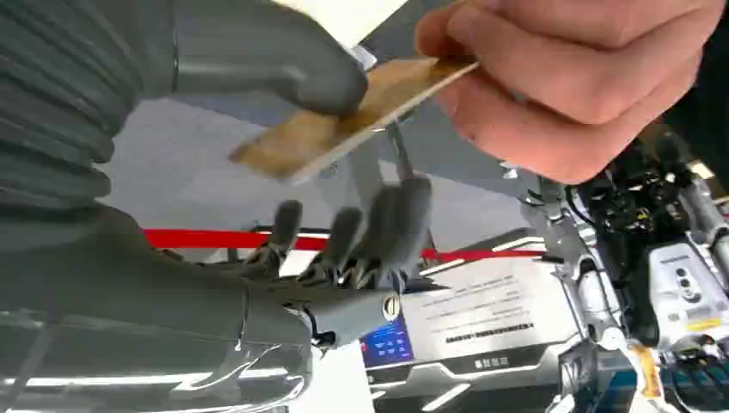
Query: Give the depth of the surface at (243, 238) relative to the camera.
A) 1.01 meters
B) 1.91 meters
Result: A
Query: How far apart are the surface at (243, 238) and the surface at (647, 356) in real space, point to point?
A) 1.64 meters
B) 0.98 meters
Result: A
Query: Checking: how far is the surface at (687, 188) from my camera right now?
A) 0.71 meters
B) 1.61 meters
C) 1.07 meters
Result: B
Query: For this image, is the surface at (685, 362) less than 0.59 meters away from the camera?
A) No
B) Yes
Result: A
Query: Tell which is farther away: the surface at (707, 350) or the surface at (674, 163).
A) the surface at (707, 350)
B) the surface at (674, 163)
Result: B
